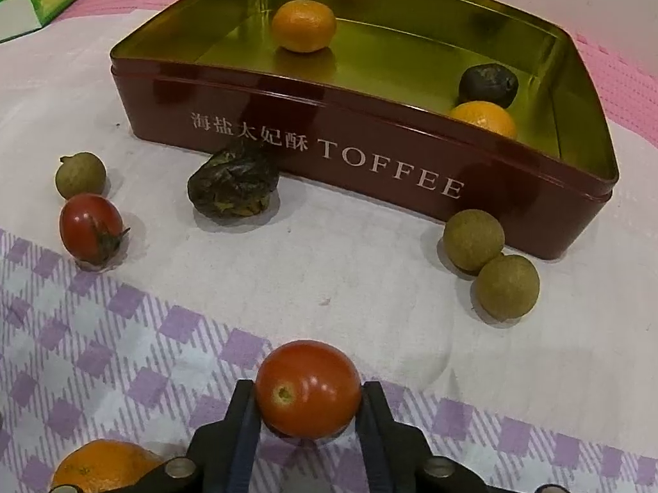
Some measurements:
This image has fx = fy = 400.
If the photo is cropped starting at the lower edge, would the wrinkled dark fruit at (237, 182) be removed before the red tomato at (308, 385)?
No.
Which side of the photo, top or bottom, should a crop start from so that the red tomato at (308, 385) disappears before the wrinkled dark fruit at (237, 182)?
Bottom.
